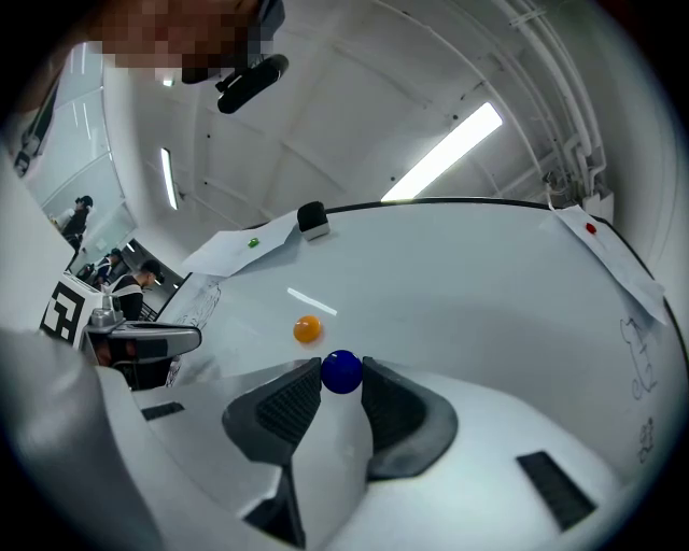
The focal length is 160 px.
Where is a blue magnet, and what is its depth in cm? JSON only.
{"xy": [340, 370], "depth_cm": 10.3}
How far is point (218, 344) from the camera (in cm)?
18.1
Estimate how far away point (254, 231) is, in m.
0.428
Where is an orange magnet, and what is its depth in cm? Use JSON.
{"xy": [307, 329], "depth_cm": 15.5}
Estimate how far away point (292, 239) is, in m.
0.322
